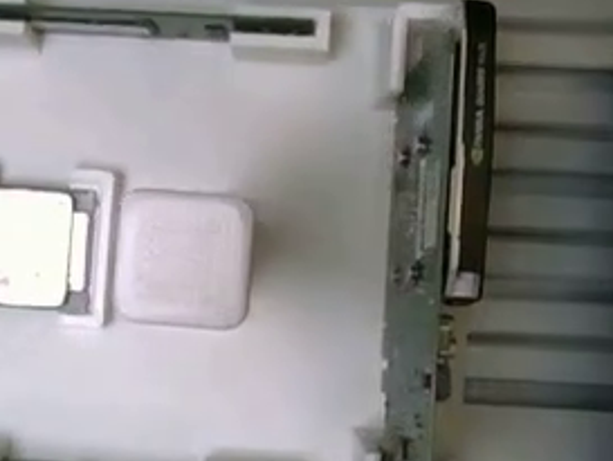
Looking at this photo, what's the depth of the point at (279, 390), in mm?
Answer:
329
Estimate depth: the point at (46, 203). Report lengths in mm.
Answer:
316
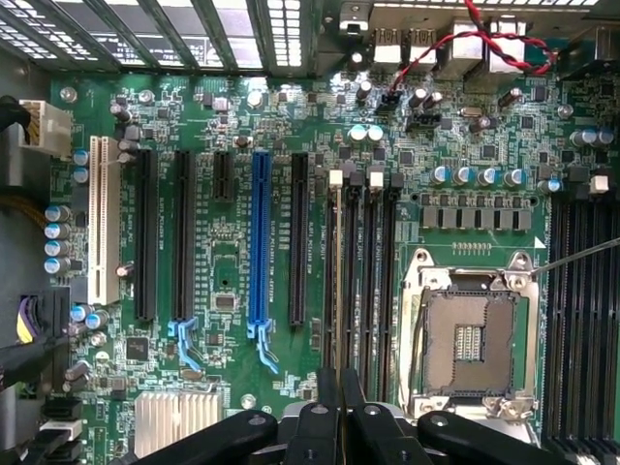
Looking at this photo, what's the depth of the point at (309, 185), in mm?
Answer:
209
Estimate depth: the point at (600, 115). Report lengths in mm.
Answer:
211
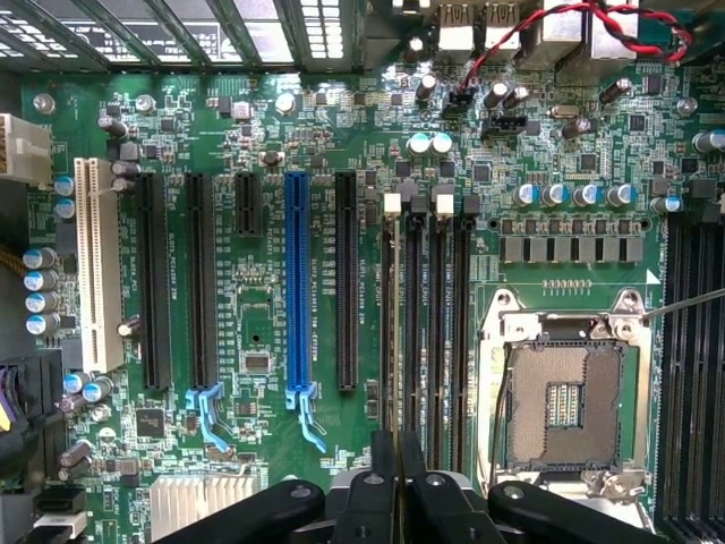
Looking at this photo, what's the depth of the point at (329, 443), in mm?
Answer:
198
Estimate depth: the point at (330, 481). Report lengths in mm.
Answer:
200
